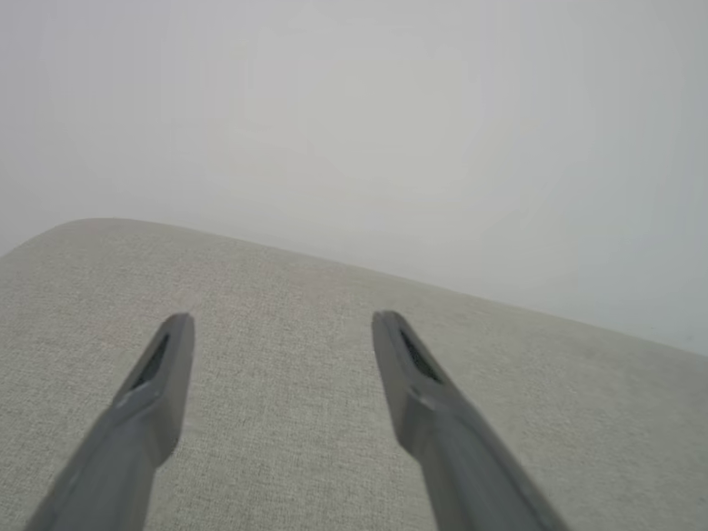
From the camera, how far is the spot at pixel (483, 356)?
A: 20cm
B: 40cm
B: 40cm
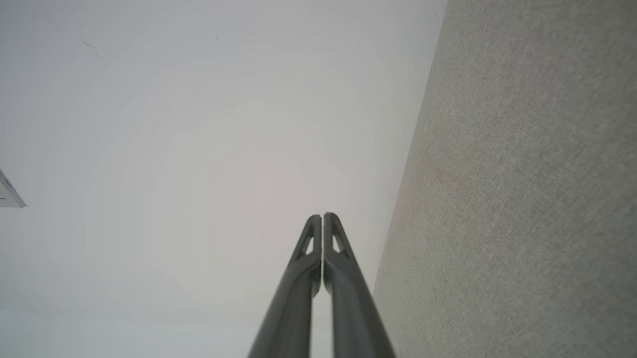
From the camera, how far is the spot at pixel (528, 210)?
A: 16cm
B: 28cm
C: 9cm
A: 16cm
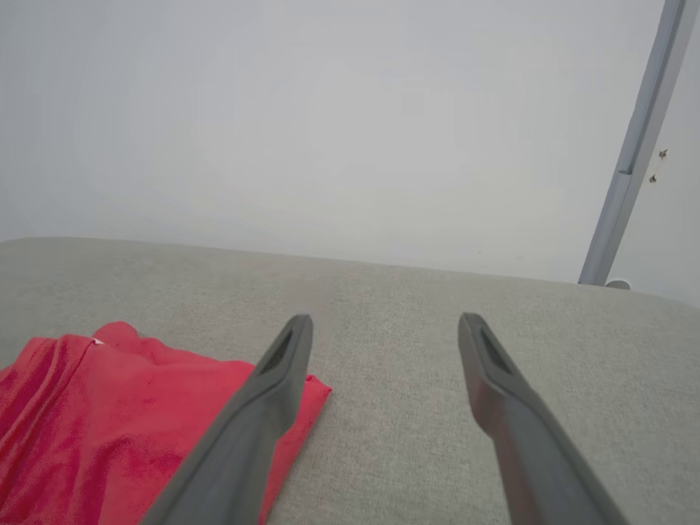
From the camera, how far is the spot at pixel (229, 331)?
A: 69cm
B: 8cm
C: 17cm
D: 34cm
D: 34cm
